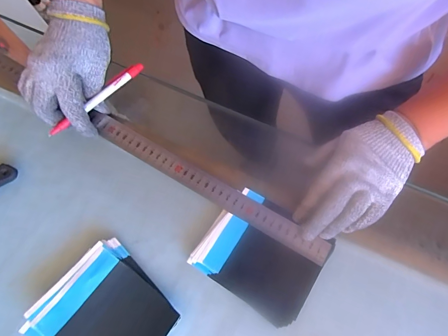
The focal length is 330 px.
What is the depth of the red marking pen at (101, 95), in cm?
39.8
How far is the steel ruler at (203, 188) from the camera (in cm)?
38.9
